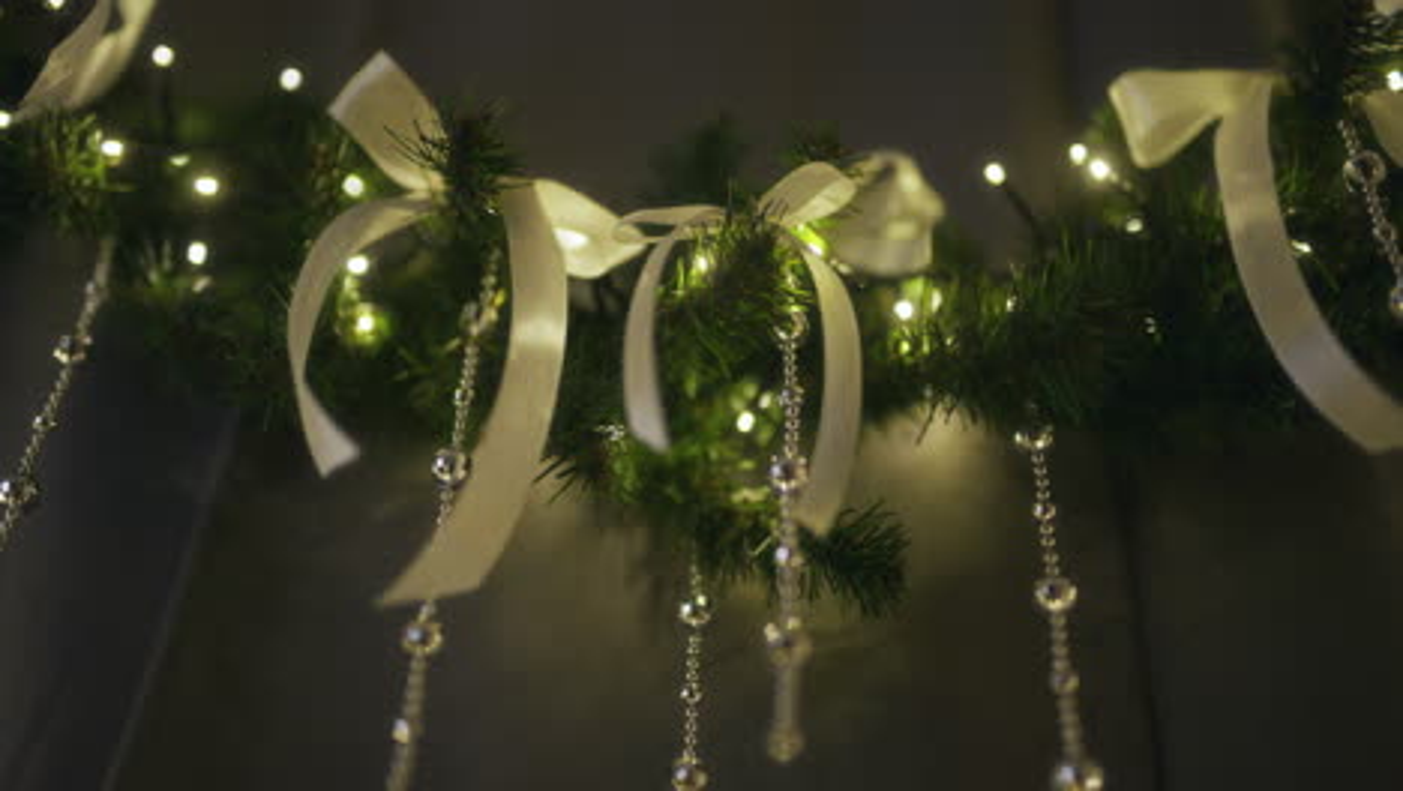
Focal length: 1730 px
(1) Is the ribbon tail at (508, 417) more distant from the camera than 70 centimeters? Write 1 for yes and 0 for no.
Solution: 0
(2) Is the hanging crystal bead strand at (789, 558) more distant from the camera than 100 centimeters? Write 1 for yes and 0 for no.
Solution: 0
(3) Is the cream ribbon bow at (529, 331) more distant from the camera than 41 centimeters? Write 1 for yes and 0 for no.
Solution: 1
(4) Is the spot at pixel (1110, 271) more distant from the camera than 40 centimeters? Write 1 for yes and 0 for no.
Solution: 1
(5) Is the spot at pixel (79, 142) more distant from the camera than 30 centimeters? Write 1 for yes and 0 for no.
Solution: 1
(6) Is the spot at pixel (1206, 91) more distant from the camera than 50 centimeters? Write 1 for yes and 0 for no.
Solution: 1
